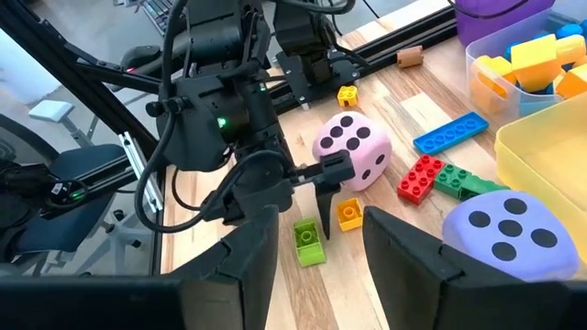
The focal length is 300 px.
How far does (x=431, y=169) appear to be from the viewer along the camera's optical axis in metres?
0.38

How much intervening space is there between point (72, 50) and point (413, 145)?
1.677 ft

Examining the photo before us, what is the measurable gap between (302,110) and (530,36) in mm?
366

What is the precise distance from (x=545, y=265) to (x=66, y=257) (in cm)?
139.6

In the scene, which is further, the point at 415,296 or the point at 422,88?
the point at 422,88

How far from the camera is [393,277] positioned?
0.08 metres

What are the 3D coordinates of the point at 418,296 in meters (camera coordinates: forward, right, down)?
(0.068, 0.028, 0.030)

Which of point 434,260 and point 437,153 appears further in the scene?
point 437,153

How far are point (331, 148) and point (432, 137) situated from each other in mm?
158

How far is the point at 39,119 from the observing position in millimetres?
1201

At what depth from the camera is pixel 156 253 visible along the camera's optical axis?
470 millimetres

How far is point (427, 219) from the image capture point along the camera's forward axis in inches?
14.36

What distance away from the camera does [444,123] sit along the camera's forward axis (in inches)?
17.61

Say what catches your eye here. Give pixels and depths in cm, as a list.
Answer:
- pink die (353, 146): 36.9 cm

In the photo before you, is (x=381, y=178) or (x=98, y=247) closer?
(x=381, y=178)

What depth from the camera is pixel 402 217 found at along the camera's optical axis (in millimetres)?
377

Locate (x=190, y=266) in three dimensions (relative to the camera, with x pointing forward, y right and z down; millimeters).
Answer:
(62, -22, 21)

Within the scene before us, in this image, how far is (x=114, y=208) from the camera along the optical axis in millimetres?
1653
